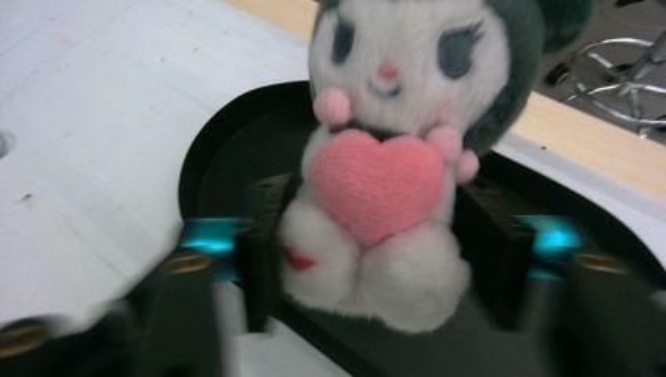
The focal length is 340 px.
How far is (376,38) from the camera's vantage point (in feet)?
0.266

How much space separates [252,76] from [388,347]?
0.236 meters

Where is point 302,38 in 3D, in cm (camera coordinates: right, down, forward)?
(-2.8, -13.8, 31.4)

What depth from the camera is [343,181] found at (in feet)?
0.258

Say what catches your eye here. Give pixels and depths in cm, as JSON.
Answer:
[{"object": "plush doll", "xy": [385, 167], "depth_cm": 7.8}]

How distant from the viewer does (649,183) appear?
0.791 feet

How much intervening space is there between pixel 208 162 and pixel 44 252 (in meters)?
0.123

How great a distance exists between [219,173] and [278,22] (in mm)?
188

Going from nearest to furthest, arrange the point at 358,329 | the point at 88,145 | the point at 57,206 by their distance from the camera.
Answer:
the point at 358,329, the point at 57,206, the point at 88,145

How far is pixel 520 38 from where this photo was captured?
0.257 ft

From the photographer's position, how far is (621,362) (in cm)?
4.6

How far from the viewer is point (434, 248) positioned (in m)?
0.082

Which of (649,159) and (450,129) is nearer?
(450,129)

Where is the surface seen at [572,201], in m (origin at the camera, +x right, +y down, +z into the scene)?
(0.141, 0.008, 0.200)

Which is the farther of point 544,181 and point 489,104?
point 544,181

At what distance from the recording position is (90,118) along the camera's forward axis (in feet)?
0.931

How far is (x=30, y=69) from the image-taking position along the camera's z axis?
0.316 metres

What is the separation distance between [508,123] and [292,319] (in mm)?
152
